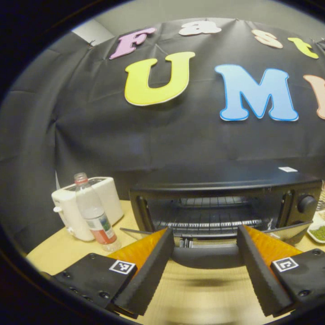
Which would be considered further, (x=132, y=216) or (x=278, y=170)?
(x=132, y=216)

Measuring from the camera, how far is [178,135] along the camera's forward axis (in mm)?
546

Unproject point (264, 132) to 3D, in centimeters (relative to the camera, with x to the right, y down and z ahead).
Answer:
(38.3, -13.6, 44.3)

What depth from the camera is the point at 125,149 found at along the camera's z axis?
0.614 m

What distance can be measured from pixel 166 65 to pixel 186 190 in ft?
2.144

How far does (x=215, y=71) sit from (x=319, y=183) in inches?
23.82

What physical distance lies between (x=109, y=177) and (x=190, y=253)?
0.422 meters

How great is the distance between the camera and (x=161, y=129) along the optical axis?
0.562 metres

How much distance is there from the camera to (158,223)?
0.990 feet

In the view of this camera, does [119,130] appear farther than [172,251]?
Yes

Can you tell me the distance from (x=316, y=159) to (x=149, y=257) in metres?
0.736

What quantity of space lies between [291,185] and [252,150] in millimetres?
356

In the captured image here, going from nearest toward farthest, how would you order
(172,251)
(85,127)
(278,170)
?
(172,251) < (278,170) < (85,127)

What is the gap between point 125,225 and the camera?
442 mm

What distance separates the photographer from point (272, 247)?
66mm

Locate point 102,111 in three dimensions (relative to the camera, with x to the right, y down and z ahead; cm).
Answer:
(-31.7, -27.8, 63.9)

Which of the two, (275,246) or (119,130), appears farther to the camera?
(119,130)

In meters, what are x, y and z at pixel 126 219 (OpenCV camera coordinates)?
(-0.143, 0.228, 0.478)

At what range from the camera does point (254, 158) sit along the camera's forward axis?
46.5 cm

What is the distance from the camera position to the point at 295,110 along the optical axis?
14.92 inches

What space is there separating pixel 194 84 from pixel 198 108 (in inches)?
5.03

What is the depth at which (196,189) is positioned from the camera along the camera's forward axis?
206 millimetres

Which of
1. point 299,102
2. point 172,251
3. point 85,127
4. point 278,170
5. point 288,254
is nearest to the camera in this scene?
point 288,254
